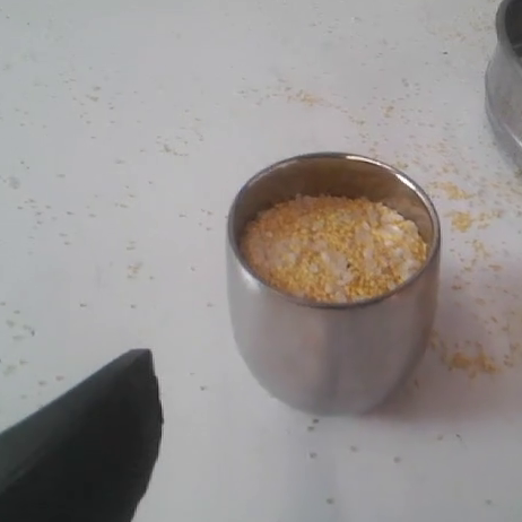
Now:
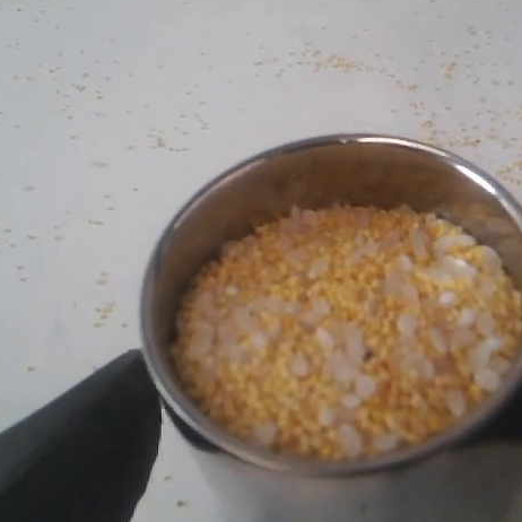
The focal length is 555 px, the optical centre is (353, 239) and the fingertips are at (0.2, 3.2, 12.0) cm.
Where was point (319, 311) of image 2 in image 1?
[321, 245]
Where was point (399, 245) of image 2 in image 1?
[361, 217]
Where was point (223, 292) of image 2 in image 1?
[264, 234]
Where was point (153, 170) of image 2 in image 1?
[162, 168]
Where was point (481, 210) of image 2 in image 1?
[408, 202]
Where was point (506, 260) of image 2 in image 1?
[420, 228]
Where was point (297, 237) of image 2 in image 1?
[302, 210]
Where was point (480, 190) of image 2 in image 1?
[408, 189]
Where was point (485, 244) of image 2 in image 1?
[409, 219]
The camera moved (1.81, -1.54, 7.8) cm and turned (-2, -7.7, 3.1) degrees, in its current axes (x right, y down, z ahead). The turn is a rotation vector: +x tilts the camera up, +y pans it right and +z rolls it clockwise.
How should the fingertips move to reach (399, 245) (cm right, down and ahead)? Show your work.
Match in image 1: (361, 217)
Lens distortion: small
Without the rotation = (361, 217) rotated by (2, 7.7, -3.1) degrees = (435, 195)
Parallax in y = 195 - 245 = -50 px
Pixels from centre = 195 - 239 = -44 px
Depth = (focal length * move down - pixels from centre * move ahead) / parallax = (555 * (-1.54) - (-44) * 7.8) / (-50) = (-854.7 - (-343.2)) / (-50) = -511.5 / (-50) = 10.2 cm
Right of the camera = (x - centre x) * depth / focal length = (399 - 353) * 10.2 / 555 = 0.8 cm
Down from the camera = (y - centre y) * depth / focal length = (245 - 239) * 10.2 / 555 = 0.1 cm
From the fingertips = (right, down, depth) - fingertips = (0.8, 0.1, 10.2) - (0.2, 3.2, 12.0) = (0.6, -3.1, -1.8) cm
Is that point where the fingertips would close? no
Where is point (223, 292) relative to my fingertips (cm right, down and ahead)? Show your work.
Match in image 1: (264, 234)
Lens distortion: small
Without the rotation = (264, 234) rotated by (2, 7.7, -3.1) degrees = (339, 218)
Parallax in x = 339 - 223 = 116 px
Pixels from centre = 339 - 353 = -14 px
Depth = (focal length * move right - pixels from centre * move ahead) / parallax = (555 * 1.81 - (-14) * 7.8) / 116 = (1004.55 - (-109.2)) / 116 = 1113.75 / 116 = 9.6 cm
Right of the camera = (x - centre x) * depth / focal length = (223 - 353) * 9.6 / 555 = -2.2 cm
Down from the camera = (y - centre y) * depth / focal length = (292 - 239) * 9.6 / 555 = 0.9 cm
From the fingertips = (right, down, depth) - fingertips = (-2.2, 0.9, 9.6) - (0.2, 3.2, 12.0) = (-2.4, -2.3, -2.4) cm
Is that point where the fingertips would close? no
